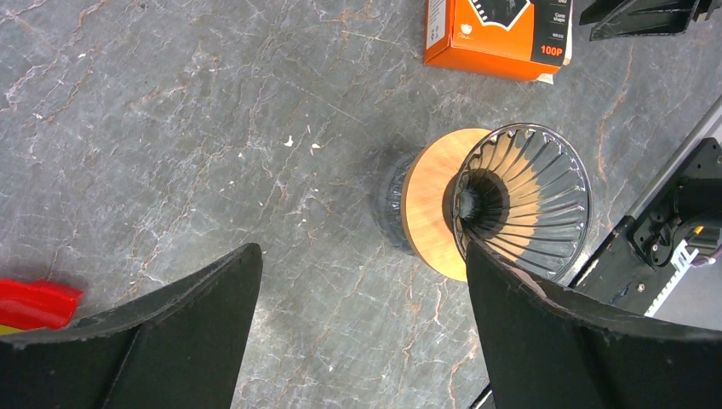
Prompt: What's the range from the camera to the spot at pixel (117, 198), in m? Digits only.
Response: 0.309

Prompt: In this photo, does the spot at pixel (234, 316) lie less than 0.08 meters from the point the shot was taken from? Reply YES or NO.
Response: NO

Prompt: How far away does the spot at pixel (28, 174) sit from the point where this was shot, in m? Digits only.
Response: 0.291

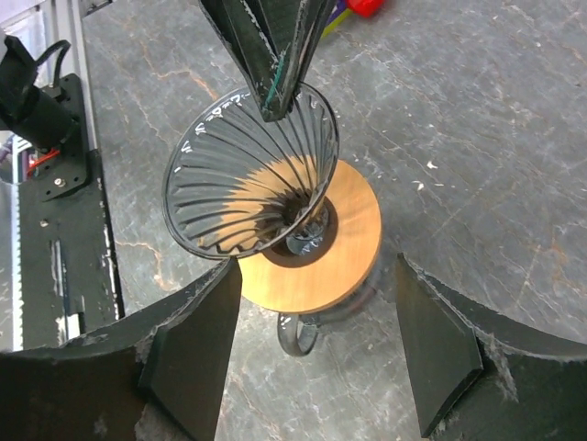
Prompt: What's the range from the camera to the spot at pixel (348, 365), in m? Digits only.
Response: 0.339

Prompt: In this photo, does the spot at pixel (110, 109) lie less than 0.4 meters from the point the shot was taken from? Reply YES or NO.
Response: NO

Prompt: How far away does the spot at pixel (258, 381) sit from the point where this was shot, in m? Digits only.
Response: 0.358

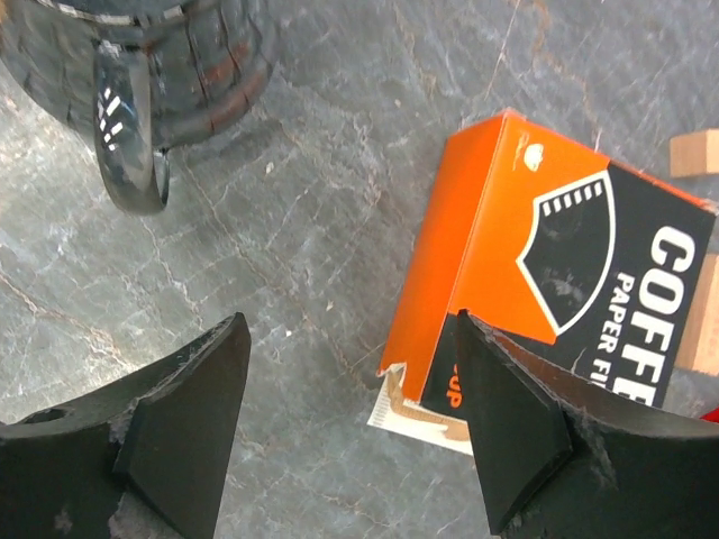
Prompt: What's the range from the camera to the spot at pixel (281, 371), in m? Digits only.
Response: 0.236

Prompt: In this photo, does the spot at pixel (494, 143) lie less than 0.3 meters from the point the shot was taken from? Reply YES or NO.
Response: YES

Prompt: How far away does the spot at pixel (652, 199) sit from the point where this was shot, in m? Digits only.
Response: 0.230

